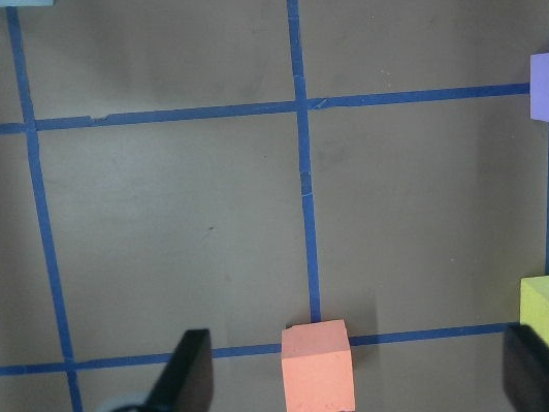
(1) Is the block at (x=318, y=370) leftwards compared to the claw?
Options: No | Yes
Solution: Yes
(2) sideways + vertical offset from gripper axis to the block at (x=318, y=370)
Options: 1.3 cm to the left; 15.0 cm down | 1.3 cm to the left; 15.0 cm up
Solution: 1.3 cm to the left; 15.0 cm down
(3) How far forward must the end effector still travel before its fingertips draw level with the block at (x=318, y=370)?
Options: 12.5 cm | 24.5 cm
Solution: 24.5 cm
